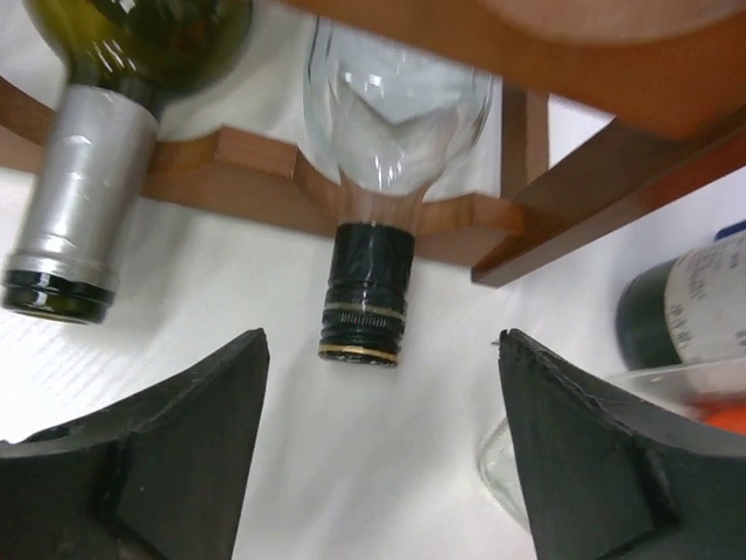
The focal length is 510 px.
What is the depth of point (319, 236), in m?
0.214
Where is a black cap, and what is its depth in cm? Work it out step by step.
Position in the image: (364, 312)
Opposite edges: (358, 362), (376, 224)
Size in pixels = sqrt((376 - 358)^2 + (362 - 224)^2) = 139 px
Physical size: about 4.7 cm
Depth = focal length * physical size / size in pixels = 510 * 4.7 / 139 = 17.2 cm
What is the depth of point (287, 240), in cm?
20.9
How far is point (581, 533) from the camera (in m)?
0.088
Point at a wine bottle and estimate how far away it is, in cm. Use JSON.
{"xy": [395, 102], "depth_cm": 16.9}
